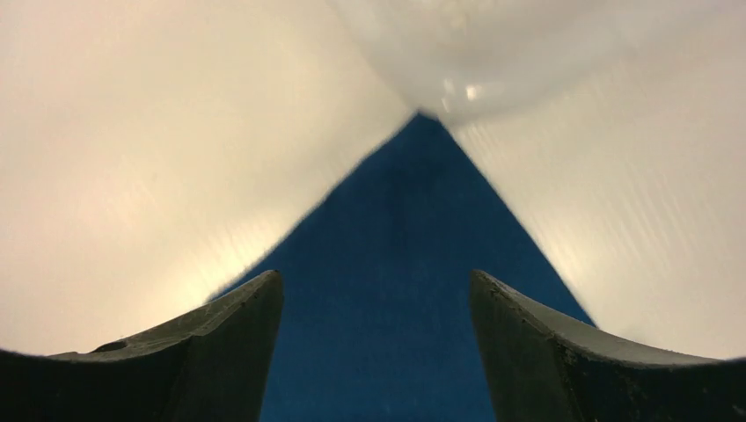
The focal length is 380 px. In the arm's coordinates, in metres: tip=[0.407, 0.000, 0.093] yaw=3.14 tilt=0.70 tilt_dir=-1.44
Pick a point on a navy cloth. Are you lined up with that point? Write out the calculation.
Navy cloth: pixel (376, 362)
Where the gripper would land if lowered straight down: (391, 245)
Gap right in the picture: about -0.009 m
Gap up in the picture: about -0.076 m
Picture right, in the arm's axes = (cos(yaw), sin(yaw)) = (cos(3.14), sin(3.14)) = (-1.000, 0.002)
Picture up, in the arm's axes = (-sin(yaw), cos(yaw)) = (-0.002, -1.000)
Move = gap right * picture right + gap up * picture up = -0.009 * (-1.000, 0.002) + (-0.076) * (-0.002, -1.000) = (0.009, 0.076) m
Goal = tip + move = (0.407, 0.000) + (0.009, 0.076) = (0.416, 0.076) m
Length of the move = sqrt(0.009^2 + 0.076^2) = 0.077 m
Lined up (within 0.02 m)? 0.077 >= 0.02, so no
